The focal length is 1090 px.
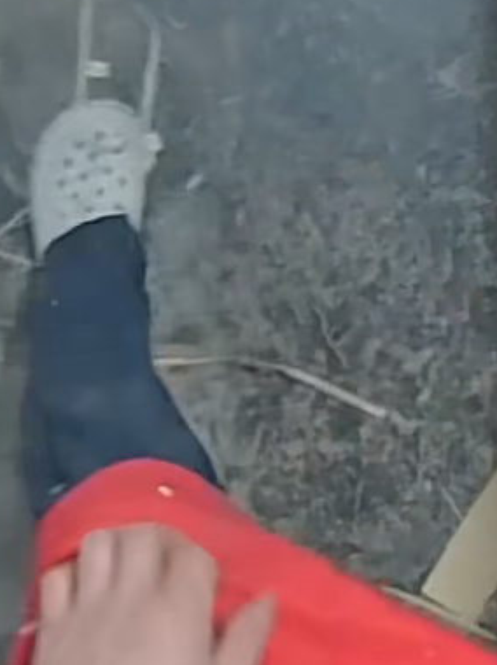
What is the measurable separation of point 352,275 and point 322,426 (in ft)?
0.546

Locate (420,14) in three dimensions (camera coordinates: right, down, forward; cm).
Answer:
(18.5, -34.1, 113.4)

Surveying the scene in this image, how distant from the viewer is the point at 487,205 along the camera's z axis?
1176 mm

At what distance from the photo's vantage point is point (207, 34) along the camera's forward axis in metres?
1.118

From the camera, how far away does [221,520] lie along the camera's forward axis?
25.37 inches

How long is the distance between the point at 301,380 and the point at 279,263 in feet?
0.430

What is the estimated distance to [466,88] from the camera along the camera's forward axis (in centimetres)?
115.3

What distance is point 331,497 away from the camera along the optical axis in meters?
1.201

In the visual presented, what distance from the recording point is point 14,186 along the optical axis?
1.118 metres

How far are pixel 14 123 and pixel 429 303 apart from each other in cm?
48.0

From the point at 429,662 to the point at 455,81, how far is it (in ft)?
2.365

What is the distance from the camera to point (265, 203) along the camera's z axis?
1154mm

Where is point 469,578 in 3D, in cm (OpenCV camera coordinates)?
(24.8, 27.2, 123.4)

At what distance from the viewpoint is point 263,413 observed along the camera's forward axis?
1.190m

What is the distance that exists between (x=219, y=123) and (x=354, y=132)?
5.77 inches

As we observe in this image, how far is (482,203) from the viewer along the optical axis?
3.854ft

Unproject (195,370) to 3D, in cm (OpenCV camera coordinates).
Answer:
(-5.6, 3.9, 118.5)
